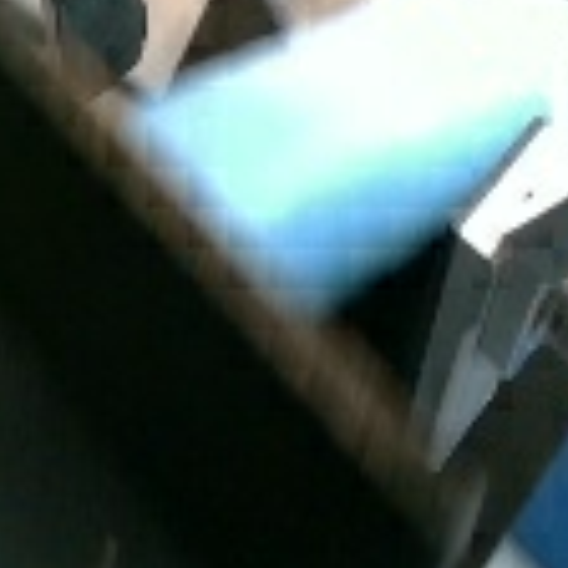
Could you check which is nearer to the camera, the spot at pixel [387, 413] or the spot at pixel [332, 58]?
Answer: The spot at pixel [387, 413].
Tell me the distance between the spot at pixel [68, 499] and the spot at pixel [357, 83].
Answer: 0.074 m.
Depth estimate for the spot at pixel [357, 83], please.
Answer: 0.144 m.
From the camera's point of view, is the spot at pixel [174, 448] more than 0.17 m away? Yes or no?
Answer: No.
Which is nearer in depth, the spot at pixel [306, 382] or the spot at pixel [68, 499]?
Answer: The spot at pixel [306, 382].
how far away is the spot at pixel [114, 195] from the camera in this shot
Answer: 0.101 m.
